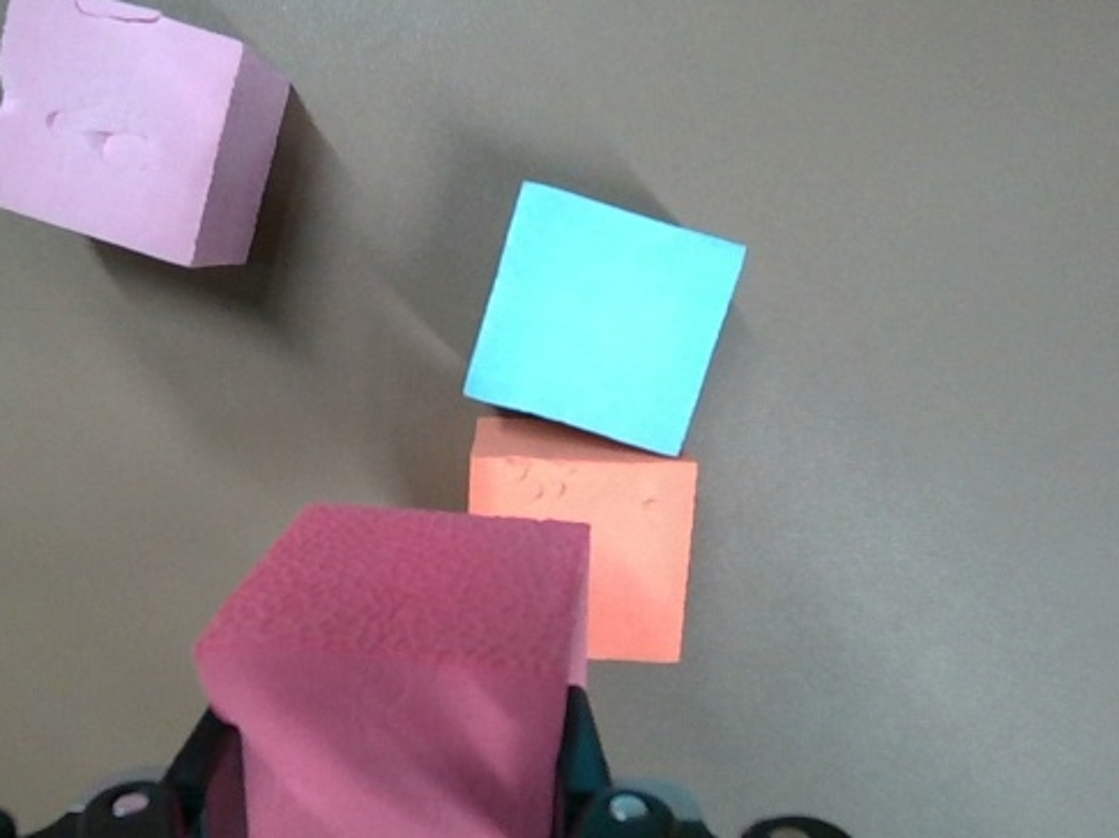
The pink block seen at (125, 118) less wide than 5 centimeters? True or false? -> False.
Distance of the red block seen at (408, 714) relative to the orange block seen at (641, 562)? -> Roughly 13.4 centimeters.
What depth would a depth sensor at the camera report for the pink block seen at (125, 118)? -> Roughly 23.2 centimeters.
The blue block seen at (606, 316) or the red block seen at (408, 714), farther from camera? -> The blue block.
